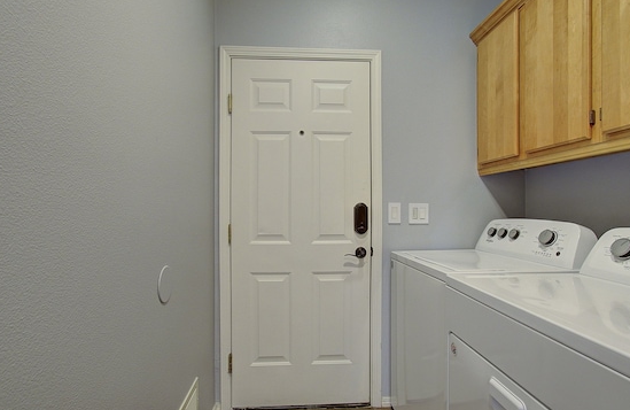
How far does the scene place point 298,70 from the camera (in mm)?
1841

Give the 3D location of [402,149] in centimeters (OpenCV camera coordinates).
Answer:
(52, -33, 187)

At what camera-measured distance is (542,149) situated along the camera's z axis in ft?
4.56

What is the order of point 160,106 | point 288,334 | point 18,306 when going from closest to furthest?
point 18,306 < point 160,106 < point 288,334

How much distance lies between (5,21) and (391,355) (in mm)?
1961

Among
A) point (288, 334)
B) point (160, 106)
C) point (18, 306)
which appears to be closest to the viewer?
point (18, 306)

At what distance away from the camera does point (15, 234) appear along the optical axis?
506mm

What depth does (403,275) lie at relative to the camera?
160cm

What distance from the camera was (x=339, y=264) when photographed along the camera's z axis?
1815mm

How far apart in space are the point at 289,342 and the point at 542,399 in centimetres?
134

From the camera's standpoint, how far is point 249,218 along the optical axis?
5.93ft

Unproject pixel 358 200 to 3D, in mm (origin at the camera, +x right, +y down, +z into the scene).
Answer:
(257, -24, 1835)

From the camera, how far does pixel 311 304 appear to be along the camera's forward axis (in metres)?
1.80

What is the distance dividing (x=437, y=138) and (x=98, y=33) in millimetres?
1687

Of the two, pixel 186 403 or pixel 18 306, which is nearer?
pixel 18 306

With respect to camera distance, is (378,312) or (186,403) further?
(378,312)

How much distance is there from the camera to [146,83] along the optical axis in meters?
0.99

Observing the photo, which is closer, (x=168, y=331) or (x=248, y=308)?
(x=168, y=331)

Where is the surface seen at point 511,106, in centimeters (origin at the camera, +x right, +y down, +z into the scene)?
(97, -49, 156)

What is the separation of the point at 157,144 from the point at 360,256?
1204mm

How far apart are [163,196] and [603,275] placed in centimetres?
155

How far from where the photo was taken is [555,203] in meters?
1.67

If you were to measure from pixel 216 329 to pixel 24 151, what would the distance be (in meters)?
1.48
